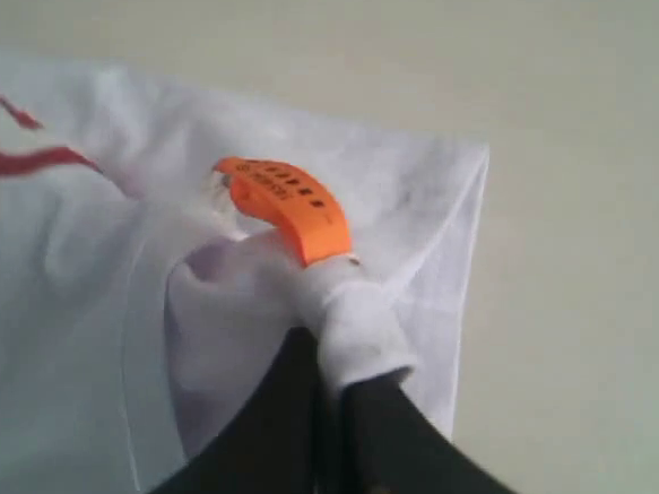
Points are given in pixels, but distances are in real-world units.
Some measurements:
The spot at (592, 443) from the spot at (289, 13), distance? about 0.250 m
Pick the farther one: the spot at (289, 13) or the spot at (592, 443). the spot at (289, 13)
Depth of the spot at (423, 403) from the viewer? about 0.234 m
